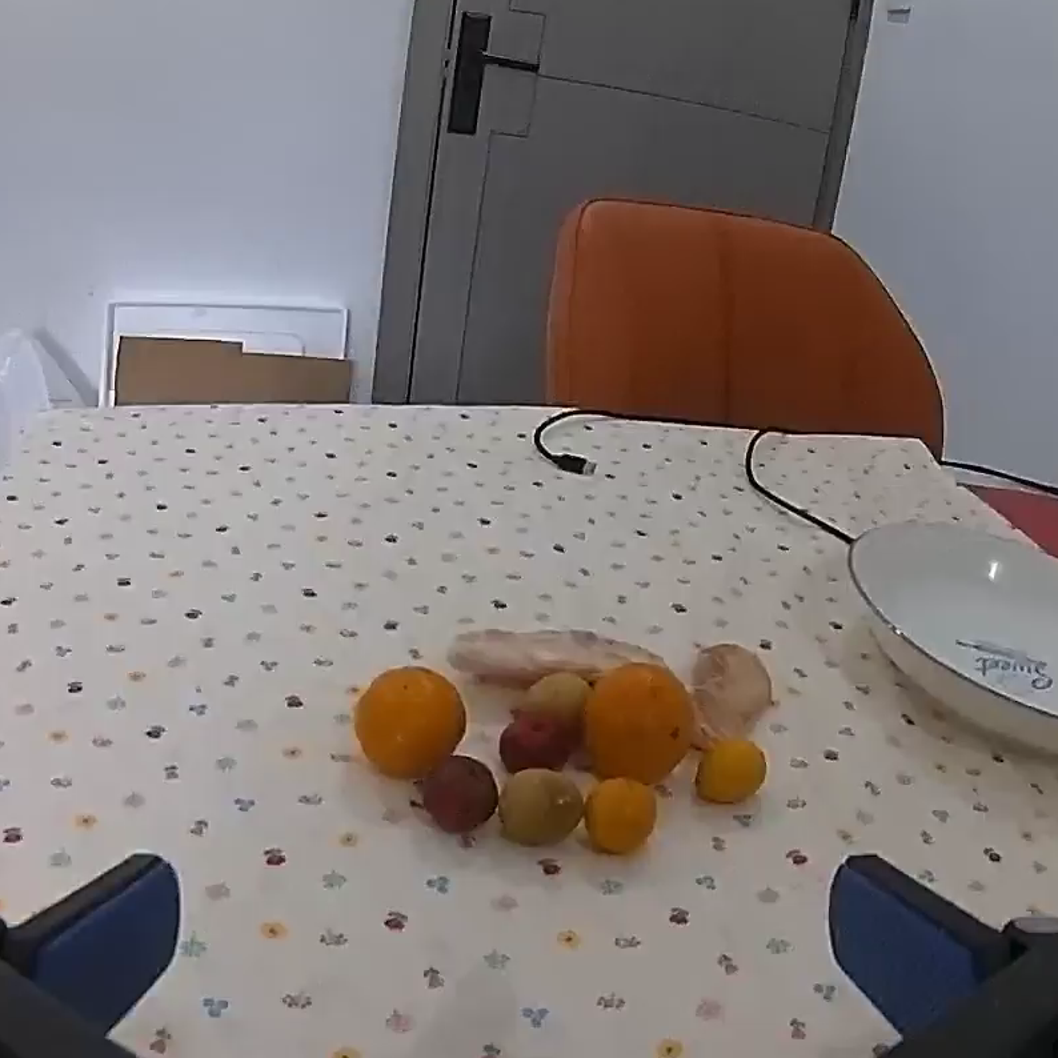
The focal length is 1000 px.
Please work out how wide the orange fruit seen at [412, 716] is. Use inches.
1.6 in
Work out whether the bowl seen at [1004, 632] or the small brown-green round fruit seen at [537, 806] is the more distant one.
The bowl
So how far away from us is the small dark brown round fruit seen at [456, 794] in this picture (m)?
0.323 m
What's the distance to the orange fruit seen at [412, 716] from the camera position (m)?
0.339 m
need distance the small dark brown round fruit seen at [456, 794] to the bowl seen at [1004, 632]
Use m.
0.351 m
